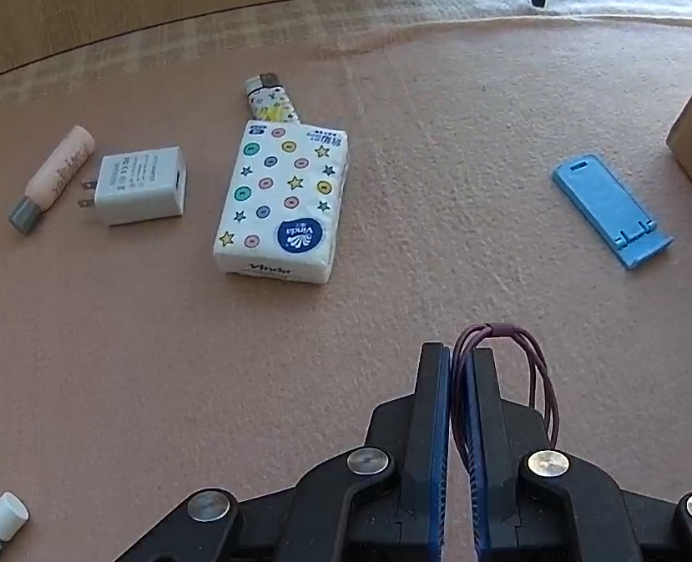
**Question:** Give me the range from the camera to the point at [306, 268].
**Answer:** 232 mm.

**Question:** From where this photo was taken, how far away is the point at [623, 215]?
**Answer:** 261 mm.

**Question:** Is the point at [340, 330] or is the point at [343, 524] the farther one from the camera?
**Answer:** The point at [340, 330].

**Question:** How far into the scene is the point at [31, 214], counting from the camera?
**Answer:** 258 mm.

**Question:** Check whether the distance from the camera to the point at [420, 286] is below 300 mm.
**Answer:** Yes.

**Question:** What's the depth of the point at [420, 309] in this frame?
**Answer:** 241 mm.

**Question:** How far off is the point at [306, 268] from the point at [420, 309]?
**Answer:** 57 mm.

**Question:** Determine the distance from the point at [420, 286] to the point at [343, 524].
**Answer:** 185 mm.

